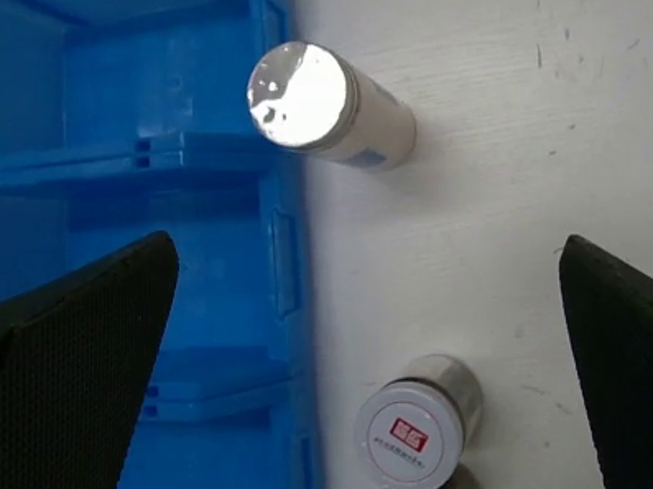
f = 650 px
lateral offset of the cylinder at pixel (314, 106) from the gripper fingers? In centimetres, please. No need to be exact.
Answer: left 4
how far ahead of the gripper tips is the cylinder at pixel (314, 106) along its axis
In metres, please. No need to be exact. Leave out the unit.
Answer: 0.16
